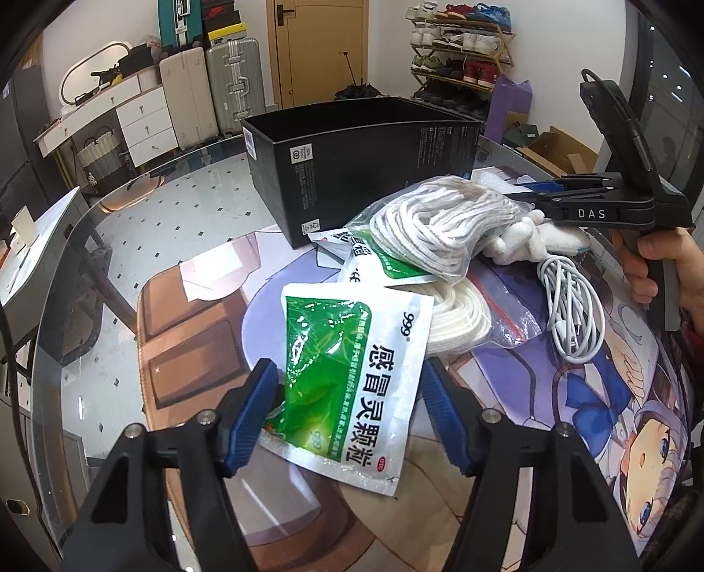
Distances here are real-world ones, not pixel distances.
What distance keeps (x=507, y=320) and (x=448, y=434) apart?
91 mm

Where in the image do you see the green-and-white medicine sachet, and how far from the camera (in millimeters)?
(352, 373), 97 millimeters

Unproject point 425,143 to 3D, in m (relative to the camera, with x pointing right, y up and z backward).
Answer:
(0.053, 0.106, -0.167)

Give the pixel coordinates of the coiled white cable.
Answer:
(572, 308)

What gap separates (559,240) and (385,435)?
166mm

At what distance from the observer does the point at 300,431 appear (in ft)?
0.318

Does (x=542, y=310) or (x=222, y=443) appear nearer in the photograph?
(x=222, y=443)

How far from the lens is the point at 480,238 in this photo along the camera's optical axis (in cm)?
13.7

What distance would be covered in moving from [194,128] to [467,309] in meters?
1.949

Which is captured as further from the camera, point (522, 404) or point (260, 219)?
point (260, 219)

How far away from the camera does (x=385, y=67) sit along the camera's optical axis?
5.852 feet

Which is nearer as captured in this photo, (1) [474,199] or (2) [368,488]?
(2) [368,488]

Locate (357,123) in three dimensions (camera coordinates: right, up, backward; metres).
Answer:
(0.008, 0.178, -0.245)

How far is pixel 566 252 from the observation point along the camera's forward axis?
0.141 m

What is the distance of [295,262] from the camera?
0.171 meters

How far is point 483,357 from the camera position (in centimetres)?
12.9

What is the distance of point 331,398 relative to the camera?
3.79 inches

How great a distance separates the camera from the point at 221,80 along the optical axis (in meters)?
1.163

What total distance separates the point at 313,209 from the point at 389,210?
5.3cm
